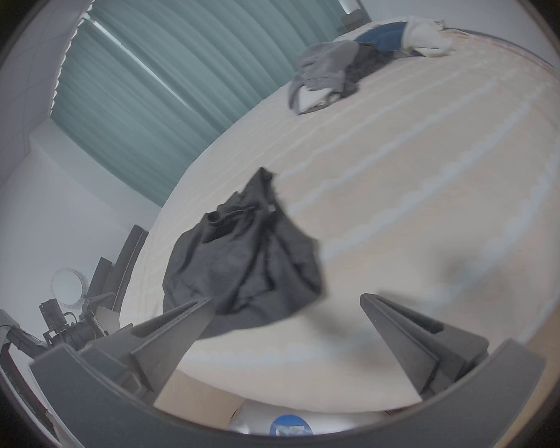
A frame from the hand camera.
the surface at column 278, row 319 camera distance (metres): 0.132
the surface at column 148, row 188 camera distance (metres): 1.948
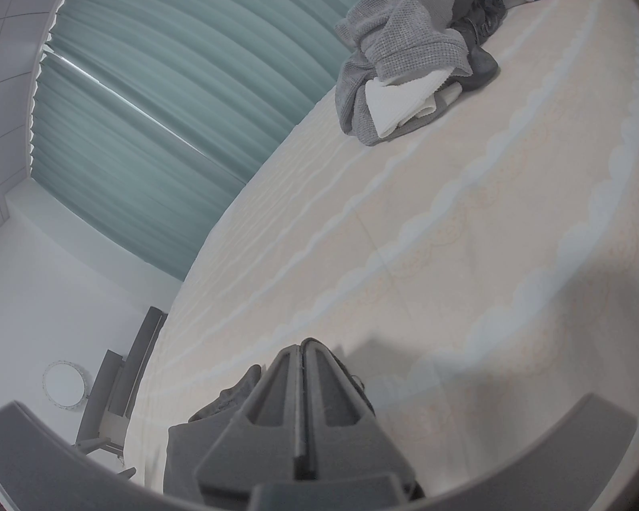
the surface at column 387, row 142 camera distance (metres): 0.204
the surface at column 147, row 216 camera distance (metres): 1.592
